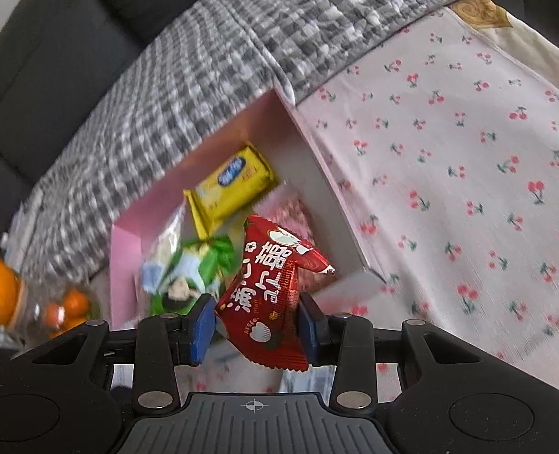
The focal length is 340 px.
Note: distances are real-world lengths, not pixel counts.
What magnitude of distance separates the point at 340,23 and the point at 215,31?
218 mm

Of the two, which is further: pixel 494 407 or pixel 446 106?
pixel 446 106

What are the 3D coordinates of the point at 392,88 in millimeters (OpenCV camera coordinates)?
(107, -127, 284)

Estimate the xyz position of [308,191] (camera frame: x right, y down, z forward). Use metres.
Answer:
(0.024, -0.029, 0.273)

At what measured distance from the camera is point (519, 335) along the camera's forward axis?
151 millimetres

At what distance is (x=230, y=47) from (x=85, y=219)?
302 mm

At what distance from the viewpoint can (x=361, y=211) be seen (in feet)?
0.823

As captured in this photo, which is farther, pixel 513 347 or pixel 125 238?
pixel 125 238

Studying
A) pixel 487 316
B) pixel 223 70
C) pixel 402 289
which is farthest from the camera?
pixel 223 70

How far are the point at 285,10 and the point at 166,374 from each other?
395 millimetres

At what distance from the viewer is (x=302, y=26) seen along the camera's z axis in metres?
0.312

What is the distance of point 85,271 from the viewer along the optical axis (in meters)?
0.434

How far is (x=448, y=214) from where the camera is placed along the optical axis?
21.0 cm

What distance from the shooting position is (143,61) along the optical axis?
618mm

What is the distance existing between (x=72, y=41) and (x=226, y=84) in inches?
24.59

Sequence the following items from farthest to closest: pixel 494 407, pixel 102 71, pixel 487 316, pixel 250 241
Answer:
pixel 102 71
pixel 487 316
pixel 250 241
pixel 494 407

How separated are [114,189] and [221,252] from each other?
21.1cm

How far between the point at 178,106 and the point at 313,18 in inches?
7.29

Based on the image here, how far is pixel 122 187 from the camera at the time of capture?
1.281 ft

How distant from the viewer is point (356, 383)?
64 millimetres

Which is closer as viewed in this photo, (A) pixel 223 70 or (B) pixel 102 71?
(A) pixel 223 70

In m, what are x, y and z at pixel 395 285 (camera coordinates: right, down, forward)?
(0.077, 0.039, 0.212)

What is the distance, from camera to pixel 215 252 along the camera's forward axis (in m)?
0.270
